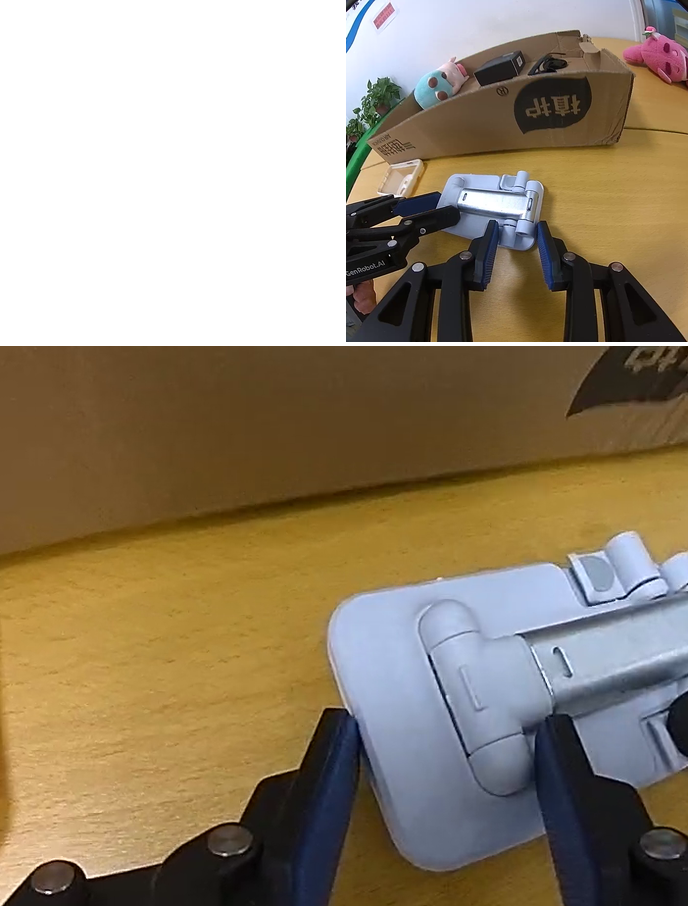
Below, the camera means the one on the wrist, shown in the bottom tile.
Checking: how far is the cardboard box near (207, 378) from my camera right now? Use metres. 0.114m.
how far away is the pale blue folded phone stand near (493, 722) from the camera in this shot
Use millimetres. Roughly 119mm.
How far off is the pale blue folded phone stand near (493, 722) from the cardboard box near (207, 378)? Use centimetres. I get 9.1cm.
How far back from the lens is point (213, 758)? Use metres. I'd estimate 0.134m.
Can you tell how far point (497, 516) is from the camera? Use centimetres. It's about 17.7cm away.
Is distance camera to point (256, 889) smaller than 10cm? Yes.
